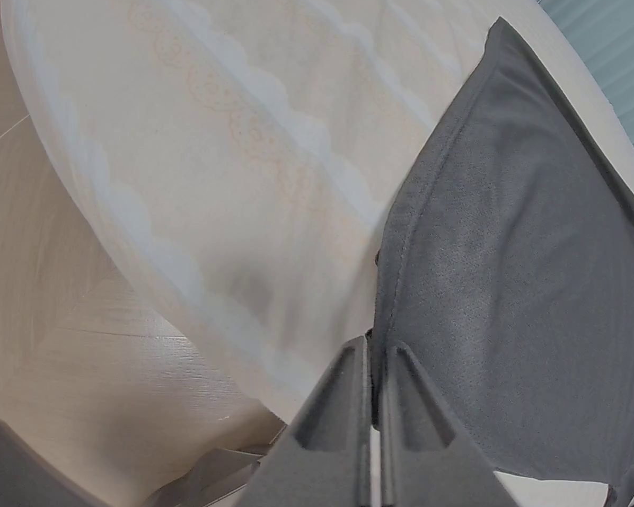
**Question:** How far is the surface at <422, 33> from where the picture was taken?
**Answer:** Around 16.5 cm.

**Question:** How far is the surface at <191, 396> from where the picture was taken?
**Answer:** Around 46.2 cm.

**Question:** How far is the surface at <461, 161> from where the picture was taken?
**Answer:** Around 13.9 cm.

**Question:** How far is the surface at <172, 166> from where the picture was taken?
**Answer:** Around 9.9 cm.

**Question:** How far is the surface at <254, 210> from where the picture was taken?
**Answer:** Around 10.5 cm.

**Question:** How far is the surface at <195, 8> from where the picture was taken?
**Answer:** Around 10.4 cm.

